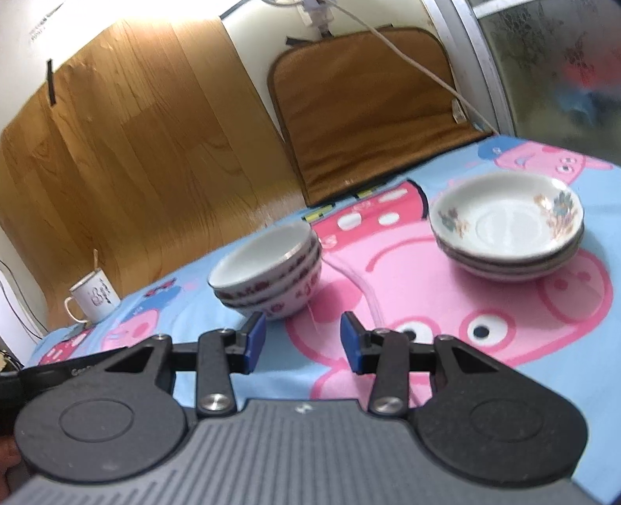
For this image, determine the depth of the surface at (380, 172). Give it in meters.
Around 0.439 m.

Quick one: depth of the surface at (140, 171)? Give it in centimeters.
The depth is 50.1 cm.

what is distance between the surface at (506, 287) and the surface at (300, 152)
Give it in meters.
It comes to 0.444 m.

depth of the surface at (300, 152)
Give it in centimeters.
About 52.1 cm from the camera.

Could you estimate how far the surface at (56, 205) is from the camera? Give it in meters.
Close to 0.485 m.

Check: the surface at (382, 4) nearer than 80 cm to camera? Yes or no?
yes

